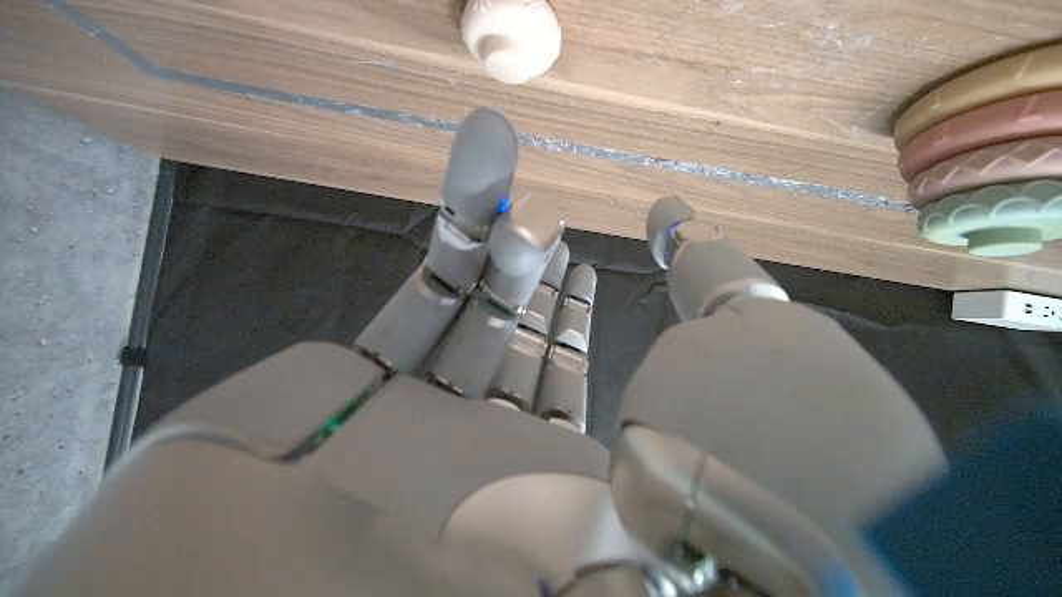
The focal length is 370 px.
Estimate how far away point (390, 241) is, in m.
0.55
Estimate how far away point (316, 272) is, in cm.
54.3
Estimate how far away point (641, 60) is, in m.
0.21
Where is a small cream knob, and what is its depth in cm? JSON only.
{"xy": [510, 27], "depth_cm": 17.9}
